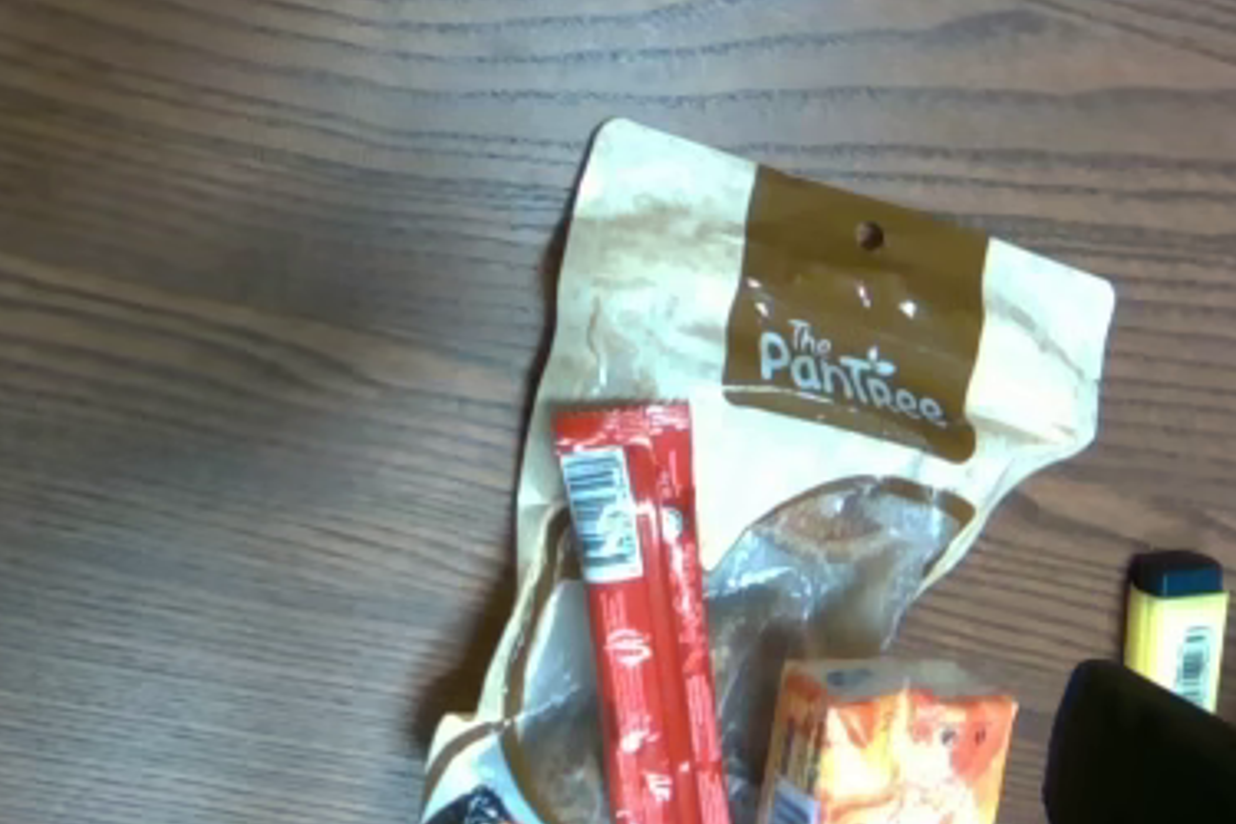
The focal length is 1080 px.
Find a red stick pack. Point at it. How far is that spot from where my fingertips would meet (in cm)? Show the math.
Where the fingertips would meet: at (451, 722), depth ~ 9.5 cm
Red stick pack: at (624, 443), depth ~ 26.1 cm
Forward = object depth - fingertip depth = 26.1 - 9.5 = 16.6 cm
Right of the fingertips ~ 4.0 cm
Down from the fingertips ~ -1.0 cm
Total distance = sqrt(forward**2 + right**2 + down**2) = sqrt(16.6**2 + 4.0**2 + (-1.0)**2) = 17.1 cm
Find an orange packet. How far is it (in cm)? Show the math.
Position in the image: (888, 763)
Edge pixels: (767, 784), (995, 820)
Span in pixels = sqrt((995 - 767)**2 + (820 - 784)**2) = 231 px
Physical span ~ 5.4 cm
Distance from the camera = focal length * physical span / span in pixels = 1080 * 5.4 / 231 = 25.2 cm
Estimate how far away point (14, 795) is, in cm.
29.6
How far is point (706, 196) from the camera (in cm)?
27.3
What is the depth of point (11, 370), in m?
0.268
